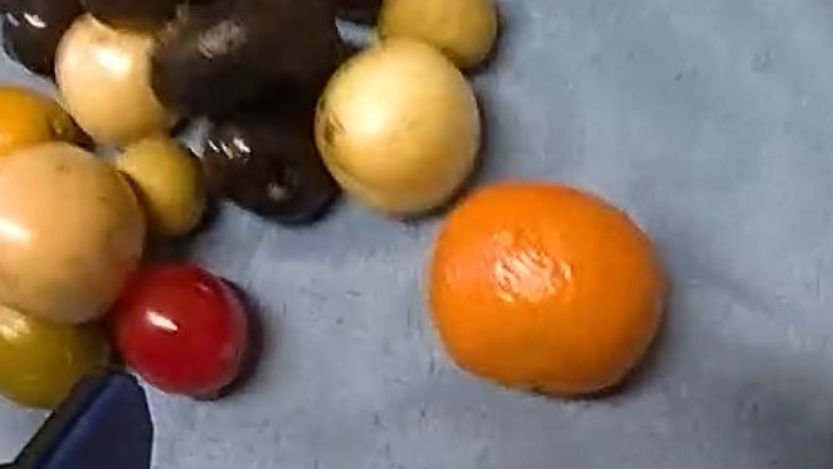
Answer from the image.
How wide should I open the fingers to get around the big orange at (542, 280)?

In reality, the big orange at (542, 280) is 4.5 centimetres wide.

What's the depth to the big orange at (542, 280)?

From where the picture was taken, the big orange at (542, 280) is about 16.6 centimetres away.

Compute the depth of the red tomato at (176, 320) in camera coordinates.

Looking through the camera, the red tomato at (176, 320) is about 18.9 centimetres away.

